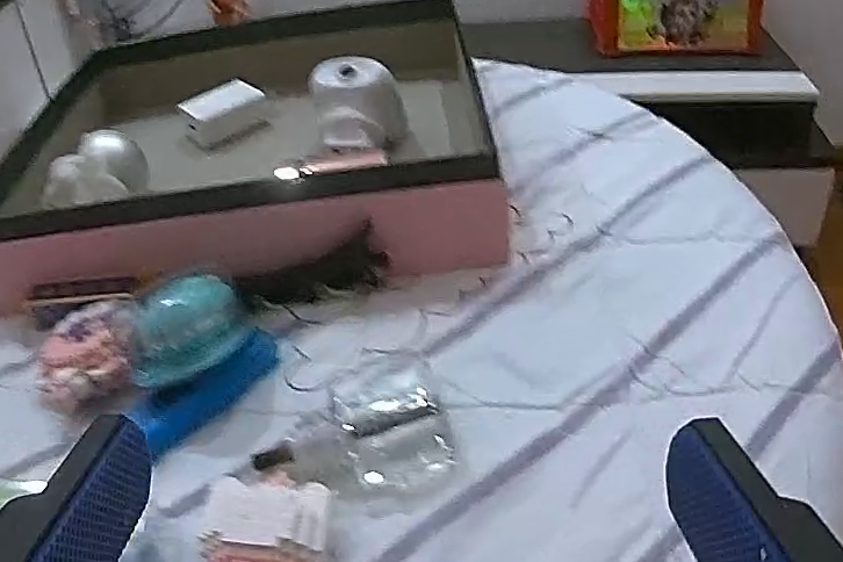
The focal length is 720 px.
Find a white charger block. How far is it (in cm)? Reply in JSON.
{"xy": [232, 107], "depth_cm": 45.8}
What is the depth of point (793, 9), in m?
1.365
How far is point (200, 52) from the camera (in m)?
0.510
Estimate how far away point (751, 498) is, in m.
0.085
